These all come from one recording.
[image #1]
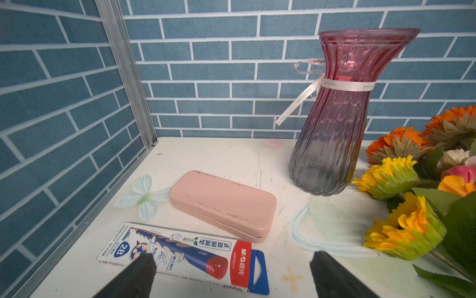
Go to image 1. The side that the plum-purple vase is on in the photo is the right.
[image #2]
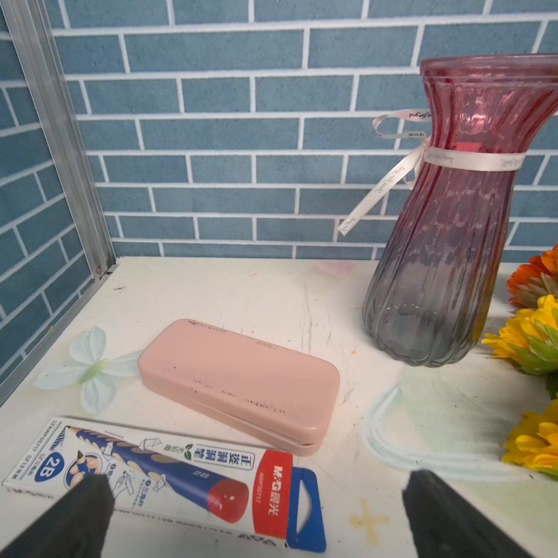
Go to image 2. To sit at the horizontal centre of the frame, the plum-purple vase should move left.
